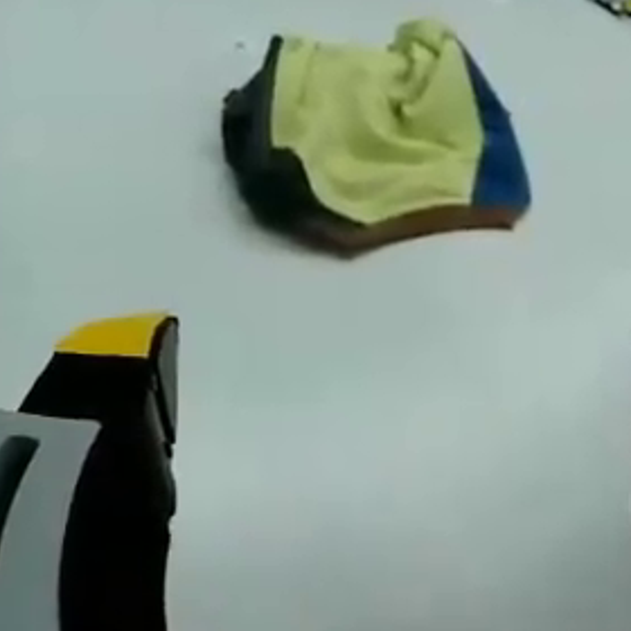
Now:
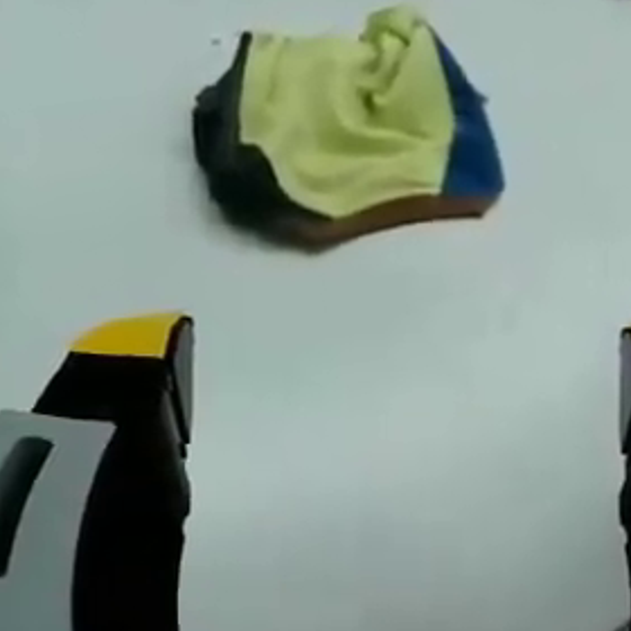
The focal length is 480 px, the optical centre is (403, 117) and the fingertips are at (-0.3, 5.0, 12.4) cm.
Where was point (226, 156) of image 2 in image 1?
[259, 158]
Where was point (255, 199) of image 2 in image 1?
[286, 202]
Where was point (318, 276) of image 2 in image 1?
[347, 280]
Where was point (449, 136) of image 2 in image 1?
[478, 148]
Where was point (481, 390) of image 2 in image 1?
[507, 397]
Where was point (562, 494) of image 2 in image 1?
[572, 500]
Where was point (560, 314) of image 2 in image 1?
[582, 324]
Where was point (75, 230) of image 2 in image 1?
[94, 226]
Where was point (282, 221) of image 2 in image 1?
[309, 224]
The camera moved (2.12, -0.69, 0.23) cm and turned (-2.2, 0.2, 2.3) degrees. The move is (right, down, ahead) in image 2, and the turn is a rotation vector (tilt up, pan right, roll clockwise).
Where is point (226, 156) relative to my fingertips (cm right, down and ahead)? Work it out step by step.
Match in image 1: (259, 158)
Lens distortion: too large to triangulate
Depth ≈ 29.7 cm
Right of the camera ≈ -11.5 cm
Down from the camera ≈ 2.5 cm
From the fingertips = (right, down, depth) − fingertips = (-11.5, 2.5, 29.7) − (-0.3, 5.0, 12.4) = (-11.2, -2.5, 17.3) cm
Would the fingertips close on that exact spot? no
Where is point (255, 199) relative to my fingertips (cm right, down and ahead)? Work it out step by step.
Match in image 1: (286, 202)
Lens distortion: too large to triangulate
Depth ≈ 29.3 cm
Right of the camera ≈ -9.4 cm
Down from the camera ≈ 5.2 cm
From the fingertips = (right, down, depth) − fingertips = (-9.4, 5.2, 29.3) − (-0.3, 5.0, 12.4) = (-9.1, 0.2, 16.9) cm
Would the fingertips close on that exact spot? no
